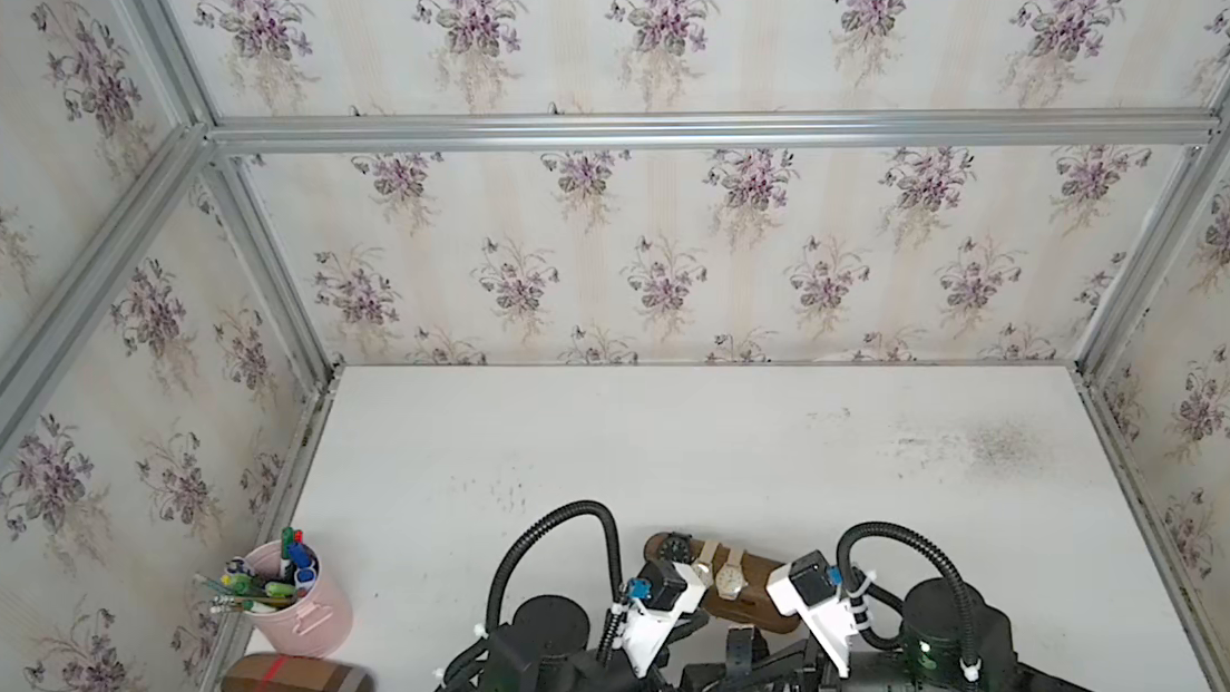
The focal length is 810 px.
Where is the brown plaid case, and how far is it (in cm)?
(291, 684), 86.6 cm
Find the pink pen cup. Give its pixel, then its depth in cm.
(282, 585), 84.1 cm
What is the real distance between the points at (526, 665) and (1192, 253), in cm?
98.4
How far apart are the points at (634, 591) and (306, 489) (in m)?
0.656
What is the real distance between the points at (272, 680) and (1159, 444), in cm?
115.1
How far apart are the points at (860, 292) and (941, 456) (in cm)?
26.2
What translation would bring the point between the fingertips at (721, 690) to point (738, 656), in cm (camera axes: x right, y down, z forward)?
1.4, -2.9, -0.5
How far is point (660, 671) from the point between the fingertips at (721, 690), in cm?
5.3
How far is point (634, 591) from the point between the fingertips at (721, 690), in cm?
12.6
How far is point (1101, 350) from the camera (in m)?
1.216
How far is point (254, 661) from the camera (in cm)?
91.0
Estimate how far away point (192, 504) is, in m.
0.951
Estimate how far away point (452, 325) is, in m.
1.192
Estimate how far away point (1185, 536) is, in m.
1.070
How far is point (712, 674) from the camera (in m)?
0.672
